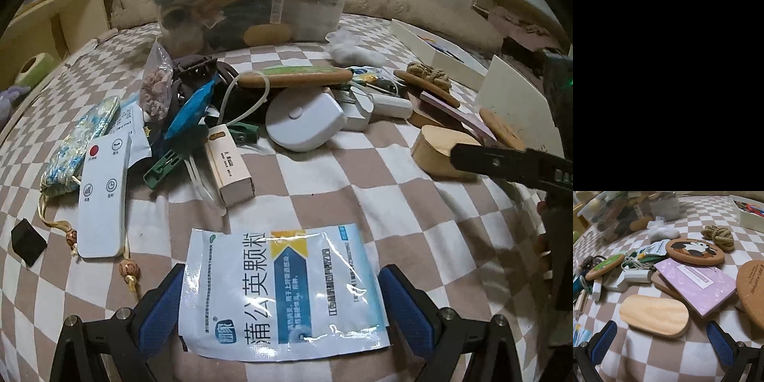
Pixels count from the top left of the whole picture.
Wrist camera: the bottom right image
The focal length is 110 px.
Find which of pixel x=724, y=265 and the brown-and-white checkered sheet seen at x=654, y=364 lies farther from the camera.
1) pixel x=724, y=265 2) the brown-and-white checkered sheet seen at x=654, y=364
1
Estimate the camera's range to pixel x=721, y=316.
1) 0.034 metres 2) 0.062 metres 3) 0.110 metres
3
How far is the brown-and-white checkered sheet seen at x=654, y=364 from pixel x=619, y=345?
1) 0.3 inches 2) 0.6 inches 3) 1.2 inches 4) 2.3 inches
4
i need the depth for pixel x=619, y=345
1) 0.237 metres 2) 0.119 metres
2
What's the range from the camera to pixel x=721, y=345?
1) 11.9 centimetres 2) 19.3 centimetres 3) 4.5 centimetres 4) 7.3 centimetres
4
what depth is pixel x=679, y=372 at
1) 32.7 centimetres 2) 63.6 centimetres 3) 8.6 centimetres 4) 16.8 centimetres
3
